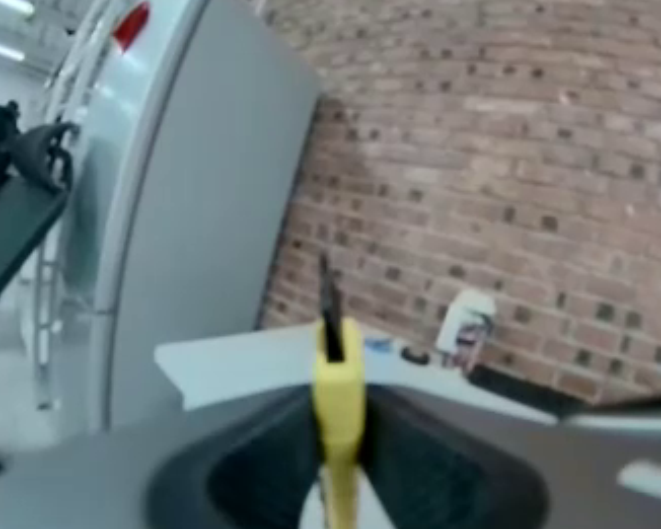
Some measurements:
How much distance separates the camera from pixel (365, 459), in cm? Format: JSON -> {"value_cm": 10.4}
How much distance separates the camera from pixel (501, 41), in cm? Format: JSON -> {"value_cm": 67.4}
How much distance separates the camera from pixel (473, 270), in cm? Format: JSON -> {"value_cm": 72.9}
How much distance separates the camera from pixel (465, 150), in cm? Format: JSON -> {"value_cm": 74.1}
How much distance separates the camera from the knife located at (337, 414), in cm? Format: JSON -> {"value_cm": 9.4}
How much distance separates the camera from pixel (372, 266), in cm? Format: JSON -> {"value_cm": 87.6}
